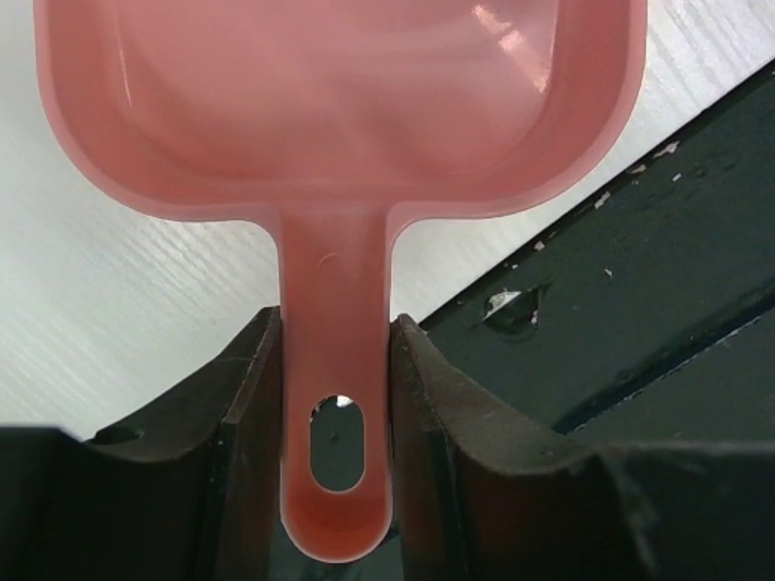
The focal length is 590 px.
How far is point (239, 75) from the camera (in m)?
0.159
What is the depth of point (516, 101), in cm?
15.6
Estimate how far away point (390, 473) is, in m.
0.132
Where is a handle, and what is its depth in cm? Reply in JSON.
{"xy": [335, 252], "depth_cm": 13.4}
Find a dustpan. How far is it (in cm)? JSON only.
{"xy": [335, 69], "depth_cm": 15.8}
